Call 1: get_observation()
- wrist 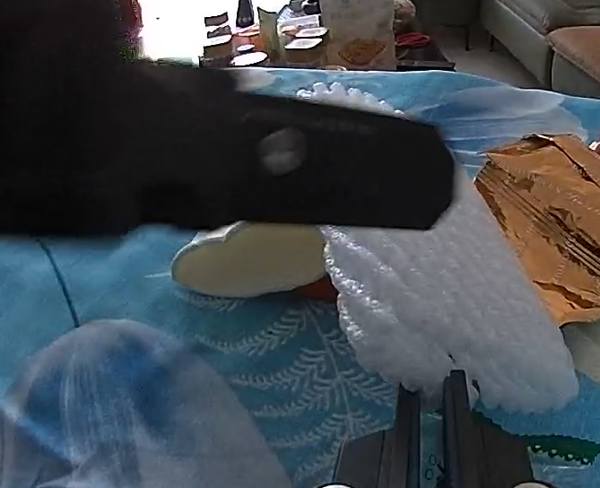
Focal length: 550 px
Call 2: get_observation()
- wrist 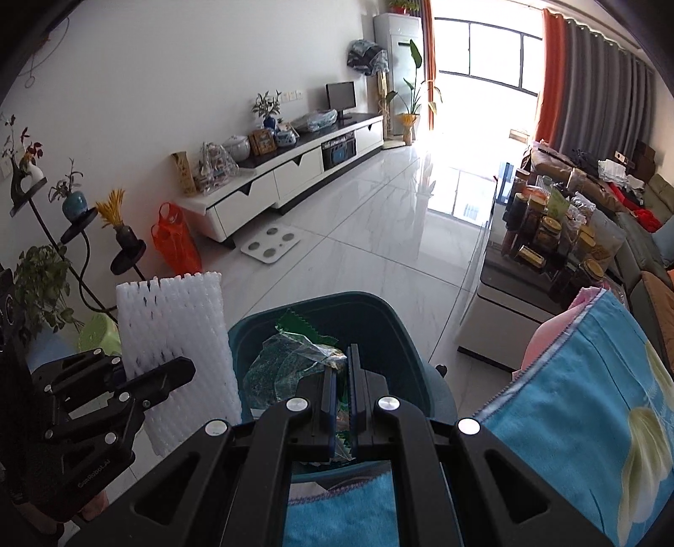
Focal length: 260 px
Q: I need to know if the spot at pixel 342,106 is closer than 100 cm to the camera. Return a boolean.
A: False
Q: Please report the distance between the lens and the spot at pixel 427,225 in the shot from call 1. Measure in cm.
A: 8.5
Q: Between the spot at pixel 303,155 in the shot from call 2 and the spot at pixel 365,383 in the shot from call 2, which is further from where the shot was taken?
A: spot at pixel 303,155 in the shot from call 2
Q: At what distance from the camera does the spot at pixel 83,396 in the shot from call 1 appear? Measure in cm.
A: 21.0
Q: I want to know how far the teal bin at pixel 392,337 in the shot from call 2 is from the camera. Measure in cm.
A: 28.7
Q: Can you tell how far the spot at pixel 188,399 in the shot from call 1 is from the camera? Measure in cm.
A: 20.2
